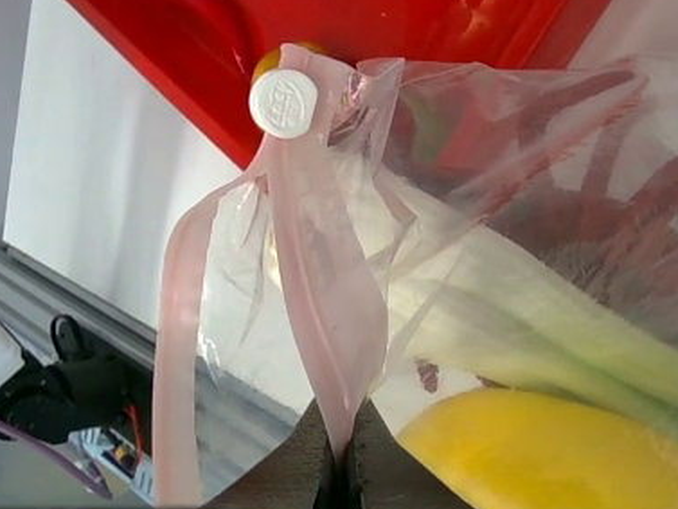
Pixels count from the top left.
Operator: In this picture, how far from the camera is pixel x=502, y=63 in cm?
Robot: Approximately 34.7 centimeters
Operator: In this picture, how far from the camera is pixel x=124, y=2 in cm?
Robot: Approximately 58.7 centimeters
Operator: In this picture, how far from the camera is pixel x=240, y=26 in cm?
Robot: Approximately 55.5 centimeters
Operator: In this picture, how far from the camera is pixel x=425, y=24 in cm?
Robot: Approximately 46.0 centimeters
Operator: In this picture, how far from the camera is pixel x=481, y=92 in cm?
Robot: Approximately 34.6 centimeters
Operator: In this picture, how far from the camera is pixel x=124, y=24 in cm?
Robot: Approximately 55.3 centimeters
